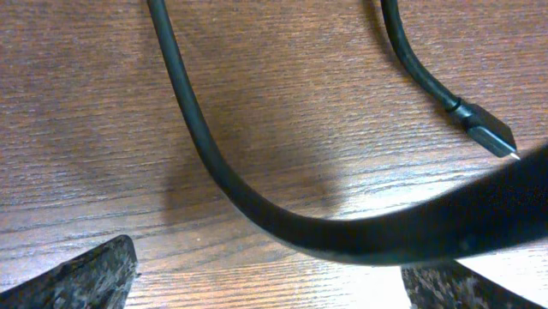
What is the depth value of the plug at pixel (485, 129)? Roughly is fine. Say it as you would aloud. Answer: Five inches
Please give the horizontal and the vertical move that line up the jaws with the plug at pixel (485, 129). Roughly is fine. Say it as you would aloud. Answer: Right: three inches; up: one inch
